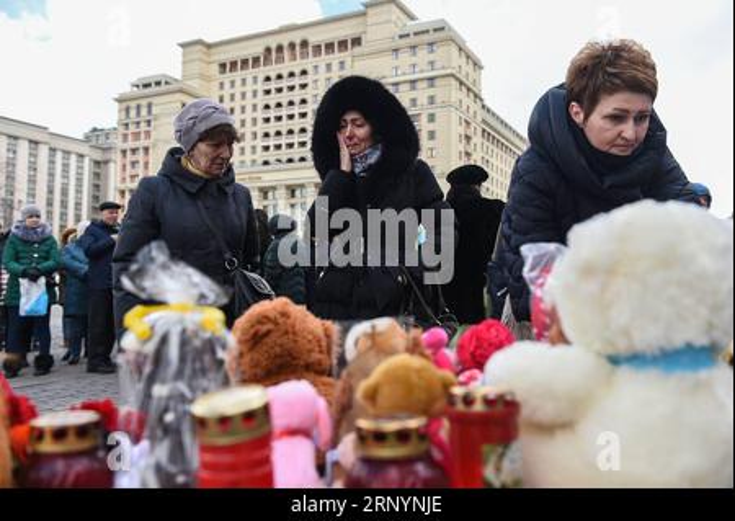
Which is further into the scene, the person in blue jacket at (x=587, y=157) or the gray knit hat at (x=198, y=121)?
(A) the gray knit hat (B) the person in blue jacket
A
How far away from the viewer does the black shoulder bag at (x=239, y=275) sit?
(A) 0.7 m (B) 1.4 m (C) 3.0 m (D) 6.4 m
C
Tell me if the person in blue jacket at (x=587, y=157) would slide into a 0.3 m opening without touching the sides.
(A) Yes (B) No
B
